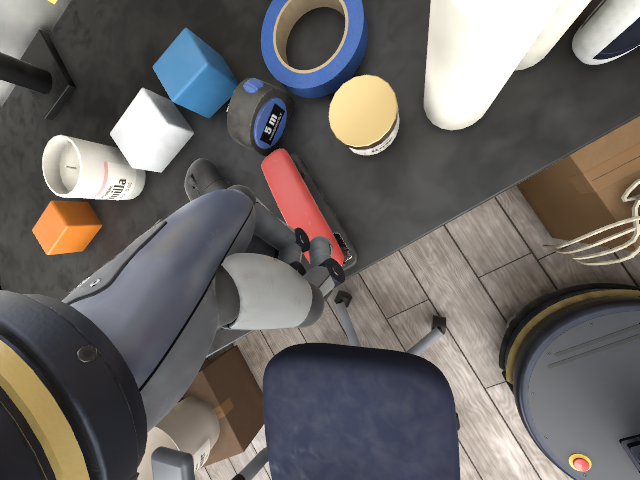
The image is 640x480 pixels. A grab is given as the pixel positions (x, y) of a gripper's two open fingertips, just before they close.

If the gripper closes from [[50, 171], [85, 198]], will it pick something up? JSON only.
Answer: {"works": false, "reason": "slips"}

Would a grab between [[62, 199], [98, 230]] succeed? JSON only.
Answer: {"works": true}

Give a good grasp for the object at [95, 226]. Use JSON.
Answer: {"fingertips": [[71, 198], [71, 254]]}

